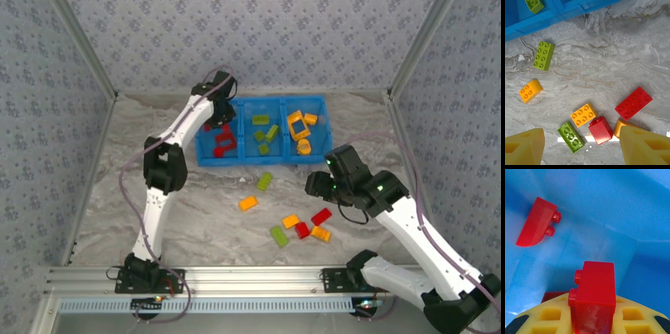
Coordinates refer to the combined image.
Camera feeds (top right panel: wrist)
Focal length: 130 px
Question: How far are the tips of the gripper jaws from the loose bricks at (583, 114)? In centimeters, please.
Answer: 18.7

